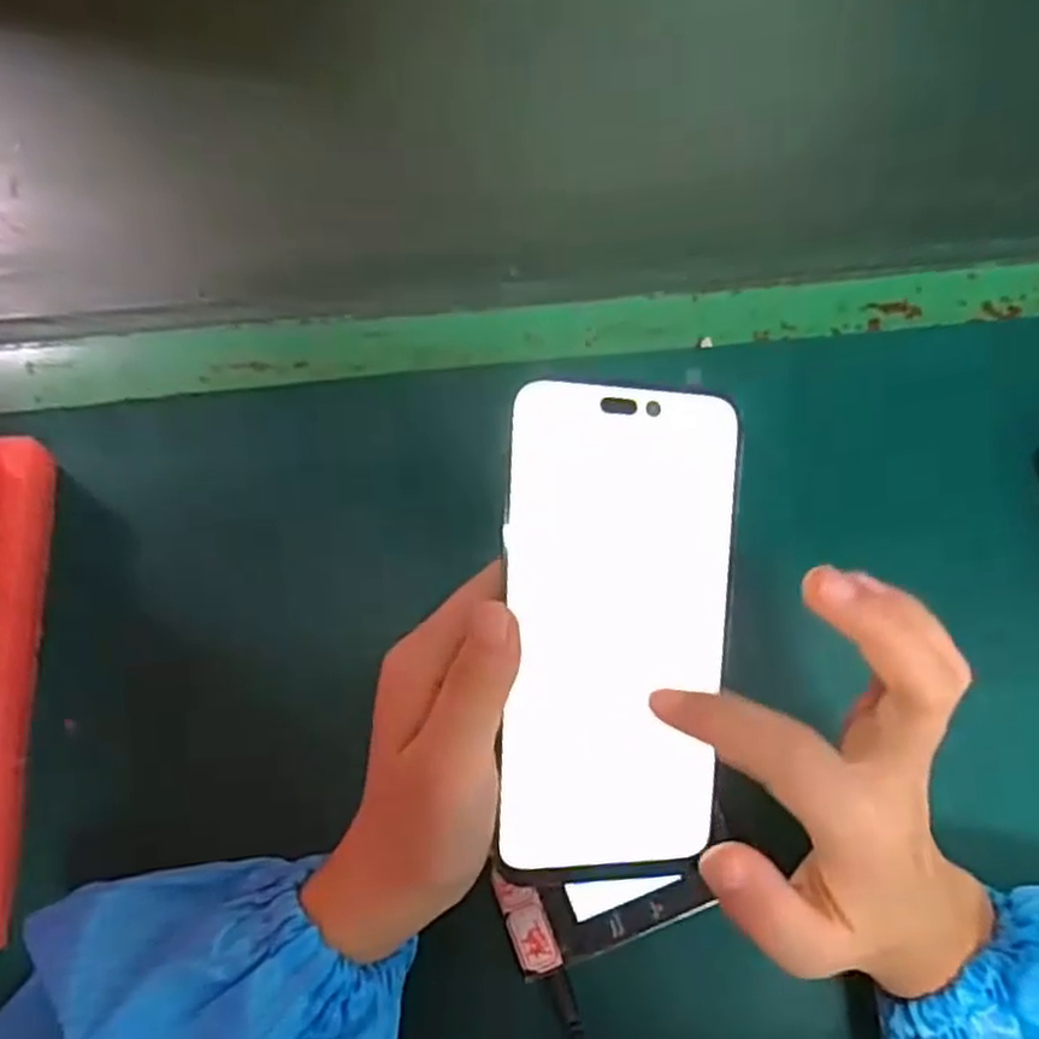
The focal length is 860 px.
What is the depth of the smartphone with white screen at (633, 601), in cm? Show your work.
Opposite edges: (630, 386), (596, 880)
Physical size ≈ 15.8 cm
Size in pixels = √((630 - 596)² + (880 - 386)²) = 495 px
Distance from the camera = focal length · physical size / size in pixels = 860 · 15.8 / 495 = 27.5 cm
